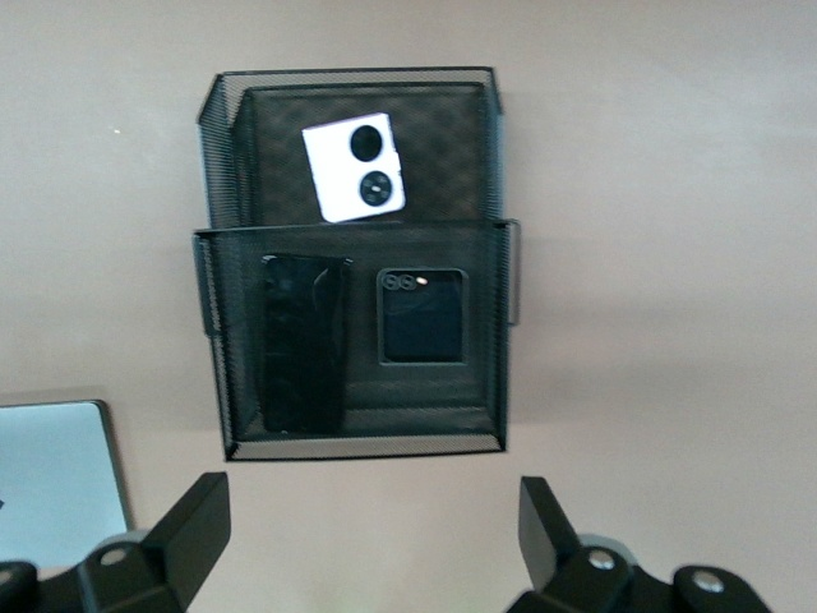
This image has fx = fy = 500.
In this image, is the phone at pixel (x=421, y=300) narrower than 4 cm? Return JSON. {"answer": false}
